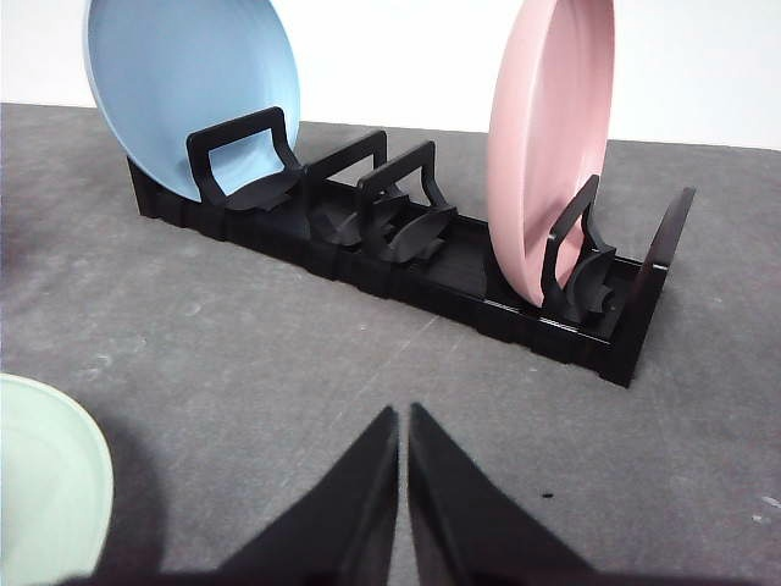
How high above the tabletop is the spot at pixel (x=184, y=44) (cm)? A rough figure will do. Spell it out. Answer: Thirteen centimetres.
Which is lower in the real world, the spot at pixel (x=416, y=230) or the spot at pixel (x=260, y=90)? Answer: The spot at pixel (x=416, y=230).
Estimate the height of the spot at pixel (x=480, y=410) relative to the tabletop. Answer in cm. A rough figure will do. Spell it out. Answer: Zero centimetres.
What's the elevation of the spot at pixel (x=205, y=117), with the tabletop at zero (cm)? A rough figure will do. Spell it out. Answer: Seven centimetres.
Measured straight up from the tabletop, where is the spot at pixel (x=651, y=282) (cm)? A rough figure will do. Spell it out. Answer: Seven centimetres.
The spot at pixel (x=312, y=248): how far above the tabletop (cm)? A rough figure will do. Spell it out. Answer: Two centimetres.
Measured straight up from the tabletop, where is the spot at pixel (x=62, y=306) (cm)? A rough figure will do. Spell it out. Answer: Zero centimetres.
